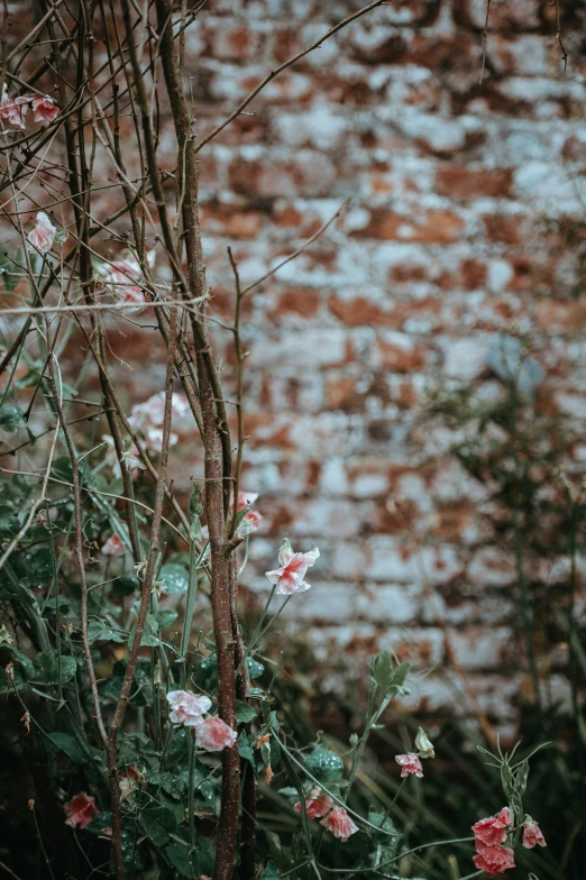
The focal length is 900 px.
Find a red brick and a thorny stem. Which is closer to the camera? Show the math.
Red brick: pixel (413, 227), depth ≈ 160.1 cm
Thorny stem: pixel (144, 611), depth ≈ 80.4 cm
Comparison: 80.4 < 160.1
Answer: thorny stem
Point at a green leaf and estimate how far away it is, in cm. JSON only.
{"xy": [195, 514], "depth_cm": 83.1}
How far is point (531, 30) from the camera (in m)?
1.582
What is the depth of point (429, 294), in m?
1.615
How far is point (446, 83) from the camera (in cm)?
157.8
